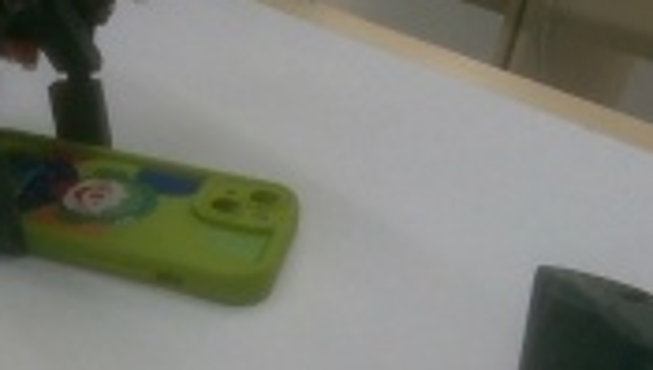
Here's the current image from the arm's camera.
(1) Guess how far the surface at [501, 229] is from the lens. I need it in centimetres. Digits only.
Solution: 37.1
(2) Tell me the distance from the viewpoint to the case @ [132, 229]. I need it in centimetres. Digits only.
Solution: 29.8
(3) Are the camera and the surface at [83, 319] separated by more than 60cm? (Y/N)
Solution: N
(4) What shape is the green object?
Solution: Rectangular with rounded corners
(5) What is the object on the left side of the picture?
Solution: It is a green phone case with a colorful design on it.
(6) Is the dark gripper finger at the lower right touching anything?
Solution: No, it does not appear to be touching any object.
